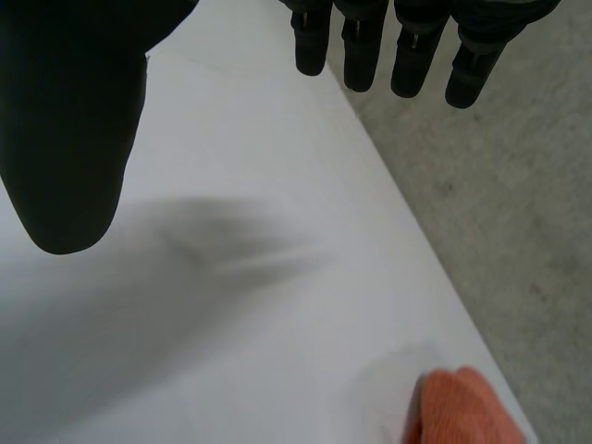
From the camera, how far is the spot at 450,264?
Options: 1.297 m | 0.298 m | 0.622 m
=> 0.622 m
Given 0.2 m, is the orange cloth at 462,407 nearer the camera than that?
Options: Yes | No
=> No
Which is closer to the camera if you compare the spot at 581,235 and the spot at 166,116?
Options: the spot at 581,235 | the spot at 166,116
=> the spot at 166,116
